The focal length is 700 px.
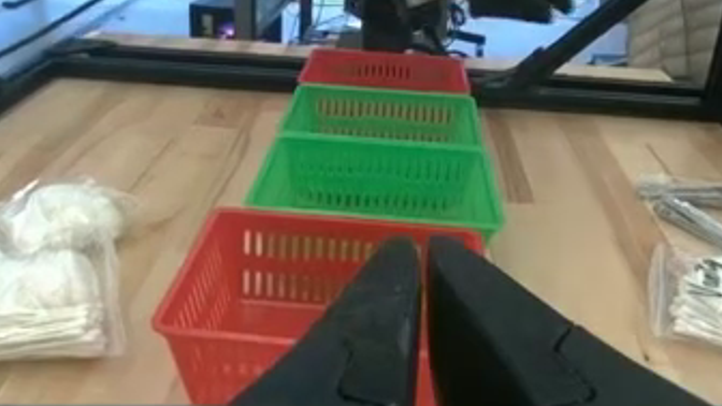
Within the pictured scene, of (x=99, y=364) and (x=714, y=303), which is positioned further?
(x=714, y=303)

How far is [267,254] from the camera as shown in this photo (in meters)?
0.41

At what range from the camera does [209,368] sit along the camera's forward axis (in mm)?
316

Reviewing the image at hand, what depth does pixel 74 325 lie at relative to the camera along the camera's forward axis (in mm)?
362

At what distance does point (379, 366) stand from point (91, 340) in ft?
1.08

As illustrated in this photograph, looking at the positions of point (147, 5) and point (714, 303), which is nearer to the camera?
point (714, 303)

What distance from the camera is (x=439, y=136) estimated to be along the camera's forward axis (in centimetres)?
60.7

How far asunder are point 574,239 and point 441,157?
11.4cm

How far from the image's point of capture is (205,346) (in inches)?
12.13

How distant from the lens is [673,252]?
494mm

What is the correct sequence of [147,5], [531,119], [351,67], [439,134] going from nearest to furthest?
[439,134]
[351,67]
[531,119]
[147,5]

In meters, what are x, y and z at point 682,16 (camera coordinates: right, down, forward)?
(1.282, -0.747, 2.707)

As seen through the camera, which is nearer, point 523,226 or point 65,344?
point 65,344

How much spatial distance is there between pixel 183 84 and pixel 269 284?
40.8 centimetres

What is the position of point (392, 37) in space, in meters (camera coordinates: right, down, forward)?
(0.032, -0.172, 0.710)

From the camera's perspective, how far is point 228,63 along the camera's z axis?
790mm

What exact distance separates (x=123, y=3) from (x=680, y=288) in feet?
12.65

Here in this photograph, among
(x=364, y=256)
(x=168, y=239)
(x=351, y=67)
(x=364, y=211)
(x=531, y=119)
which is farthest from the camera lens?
(x=531, y=119)

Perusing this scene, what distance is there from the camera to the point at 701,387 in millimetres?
376

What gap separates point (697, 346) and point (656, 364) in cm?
3.5

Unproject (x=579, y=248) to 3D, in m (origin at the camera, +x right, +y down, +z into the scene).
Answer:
(0.155, 0.031, 0.497)

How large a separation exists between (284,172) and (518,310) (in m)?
0.43

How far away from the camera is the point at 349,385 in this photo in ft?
0.20
